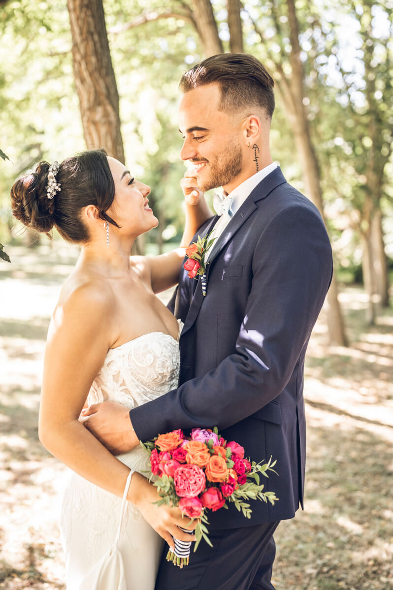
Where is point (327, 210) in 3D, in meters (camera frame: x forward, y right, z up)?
(18.48, 4.77, 3.10)

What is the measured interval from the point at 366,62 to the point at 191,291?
923 cm

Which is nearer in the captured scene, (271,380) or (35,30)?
(271,380)

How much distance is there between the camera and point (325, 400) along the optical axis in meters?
7.65

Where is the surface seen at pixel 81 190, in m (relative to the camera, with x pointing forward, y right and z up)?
(2.47, -0.56, 0.51)

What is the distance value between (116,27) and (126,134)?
3.35 metres

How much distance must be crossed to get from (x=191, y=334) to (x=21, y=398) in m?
6.08

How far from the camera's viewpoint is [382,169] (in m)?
10.7

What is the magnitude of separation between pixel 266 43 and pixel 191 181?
717 centimetres

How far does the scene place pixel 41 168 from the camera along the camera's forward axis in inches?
99.5

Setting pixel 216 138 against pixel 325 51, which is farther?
pixel 325 51

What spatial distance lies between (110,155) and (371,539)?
3.71 meters

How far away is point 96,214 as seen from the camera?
2496mm

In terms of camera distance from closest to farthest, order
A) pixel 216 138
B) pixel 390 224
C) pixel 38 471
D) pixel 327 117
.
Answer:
pixel 216 138 → pixel 38 471 → pixel 327 117 → pixel 390 224

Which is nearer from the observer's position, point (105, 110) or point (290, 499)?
point (290, 499)

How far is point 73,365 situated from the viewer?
6.96 ft

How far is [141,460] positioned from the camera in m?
2.29

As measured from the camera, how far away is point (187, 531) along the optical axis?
1.97 metres

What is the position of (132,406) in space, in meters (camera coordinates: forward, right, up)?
(2.35, -0.30, -0.52)

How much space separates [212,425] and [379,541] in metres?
3.01

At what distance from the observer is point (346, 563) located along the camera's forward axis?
3.91 meters

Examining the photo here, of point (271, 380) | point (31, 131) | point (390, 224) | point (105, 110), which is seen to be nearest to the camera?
point (271, 380)

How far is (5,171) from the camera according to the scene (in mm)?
15273
